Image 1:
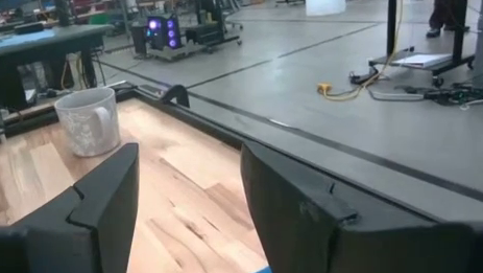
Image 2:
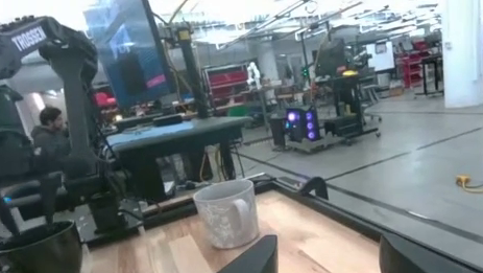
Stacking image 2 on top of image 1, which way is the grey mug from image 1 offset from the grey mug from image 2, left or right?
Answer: left
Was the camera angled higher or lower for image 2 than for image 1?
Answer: higher
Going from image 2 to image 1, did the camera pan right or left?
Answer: right
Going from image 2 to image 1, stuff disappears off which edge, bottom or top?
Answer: top
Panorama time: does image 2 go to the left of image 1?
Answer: yes
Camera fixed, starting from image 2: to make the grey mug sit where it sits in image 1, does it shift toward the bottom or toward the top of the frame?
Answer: toward the top
